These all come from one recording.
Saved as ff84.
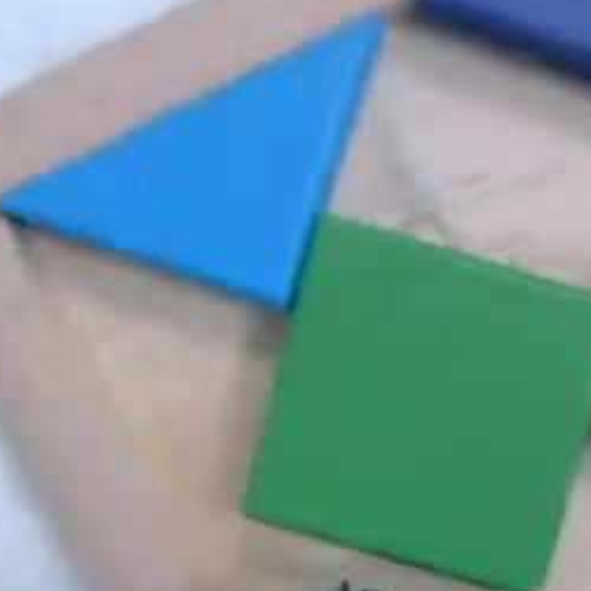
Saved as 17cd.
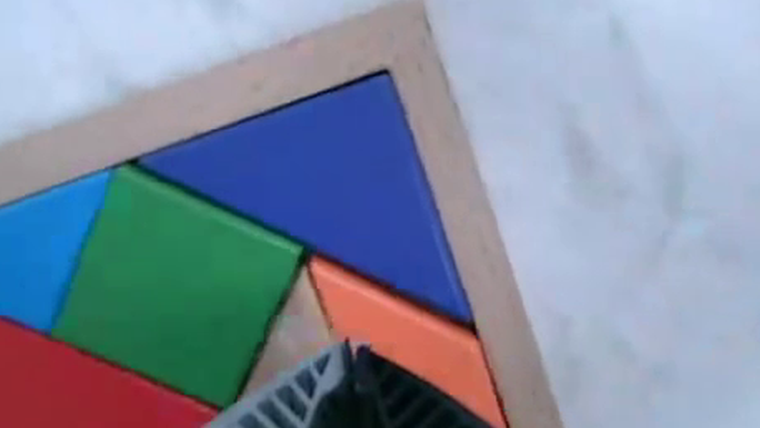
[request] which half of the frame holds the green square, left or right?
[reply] left
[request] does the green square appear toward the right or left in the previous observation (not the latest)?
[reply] right
